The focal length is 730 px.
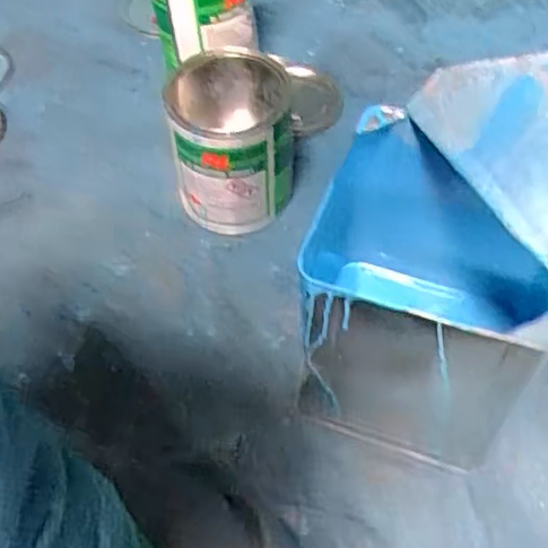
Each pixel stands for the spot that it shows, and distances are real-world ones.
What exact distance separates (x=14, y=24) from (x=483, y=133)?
979 mm

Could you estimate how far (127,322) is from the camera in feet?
3.140

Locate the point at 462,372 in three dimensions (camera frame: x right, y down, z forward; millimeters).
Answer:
(213, 111, 840)

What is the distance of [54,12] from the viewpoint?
1.308 metres

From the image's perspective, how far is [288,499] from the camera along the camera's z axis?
857mm

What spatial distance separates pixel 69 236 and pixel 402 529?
0.607 metres

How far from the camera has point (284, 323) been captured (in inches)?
36.20

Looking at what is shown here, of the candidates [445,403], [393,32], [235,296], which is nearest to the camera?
[445,403]

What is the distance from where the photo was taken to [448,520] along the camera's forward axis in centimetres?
83.1

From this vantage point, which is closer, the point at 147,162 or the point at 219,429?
the point at 219,429

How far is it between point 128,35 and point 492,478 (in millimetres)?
925

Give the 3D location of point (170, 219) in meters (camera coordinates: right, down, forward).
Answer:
(-0.149, -0.078, 1.044)

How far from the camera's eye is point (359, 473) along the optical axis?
857 millimetres

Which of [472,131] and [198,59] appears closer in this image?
[472,131]

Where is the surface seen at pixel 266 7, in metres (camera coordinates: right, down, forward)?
(-0.015, -0.514, 1.382)

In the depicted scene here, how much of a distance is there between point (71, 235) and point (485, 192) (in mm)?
626

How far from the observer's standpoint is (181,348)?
93.6 cm

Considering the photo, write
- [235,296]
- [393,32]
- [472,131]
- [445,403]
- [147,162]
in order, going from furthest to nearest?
[393,32], [147,162], [235,296], [445,403], [472,131]

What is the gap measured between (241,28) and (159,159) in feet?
0.763

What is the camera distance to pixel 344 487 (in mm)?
854

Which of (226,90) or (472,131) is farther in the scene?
(226,90)

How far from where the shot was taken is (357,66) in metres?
1.338

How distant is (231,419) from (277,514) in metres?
0.121
